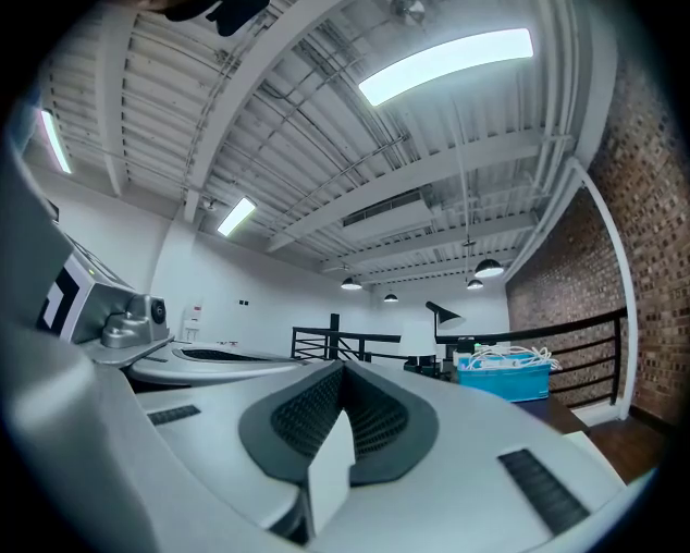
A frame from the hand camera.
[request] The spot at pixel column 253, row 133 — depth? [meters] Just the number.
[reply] 1.285
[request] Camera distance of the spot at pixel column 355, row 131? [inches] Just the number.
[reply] 52.8
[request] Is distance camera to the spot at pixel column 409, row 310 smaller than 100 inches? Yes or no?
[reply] No.
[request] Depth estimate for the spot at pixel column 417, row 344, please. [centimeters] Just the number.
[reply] 73.3
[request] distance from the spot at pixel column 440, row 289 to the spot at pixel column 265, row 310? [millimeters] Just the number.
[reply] 4790
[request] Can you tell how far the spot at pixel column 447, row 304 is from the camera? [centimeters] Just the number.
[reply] 435.4
